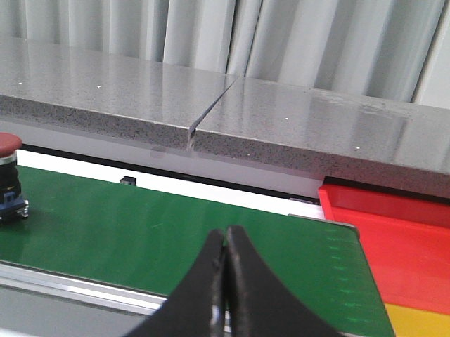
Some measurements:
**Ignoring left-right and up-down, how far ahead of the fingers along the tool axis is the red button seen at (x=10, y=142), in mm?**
165 mm

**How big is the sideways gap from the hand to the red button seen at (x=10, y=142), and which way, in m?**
left by 0.173 m

